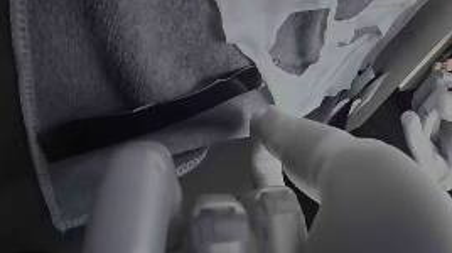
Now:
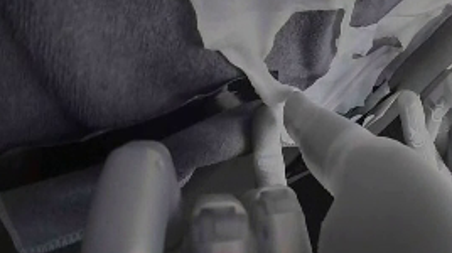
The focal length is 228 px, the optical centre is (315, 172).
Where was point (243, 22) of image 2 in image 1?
[254, 23]
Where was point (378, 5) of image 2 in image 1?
[357, 1]
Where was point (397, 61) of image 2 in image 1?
[378, 47]
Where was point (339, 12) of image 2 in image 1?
[325, 10]
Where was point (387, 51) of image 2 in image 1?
[368, 38]
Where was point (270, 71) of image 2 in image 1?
[273, 60]
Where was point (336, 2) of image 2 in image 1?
[323, 3]
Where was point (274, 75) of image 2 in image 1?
[276, 63]
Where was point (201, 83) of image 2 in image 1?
[220, 71]
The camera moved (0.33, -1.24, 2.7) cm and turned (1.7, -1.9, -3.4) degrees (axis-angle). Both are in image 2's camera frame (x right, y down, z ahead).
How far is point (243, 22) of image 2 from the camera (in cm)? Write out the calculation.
In image 1: (254, 23)
Lens distortion: too large to triangulate
Depth ≈ 7.1 cm
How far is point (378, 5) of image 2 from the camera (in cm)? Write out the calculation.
In image 1: (357, 1)
Lens distortion: too large to triangulate
Depth ≈ 11.7 cm
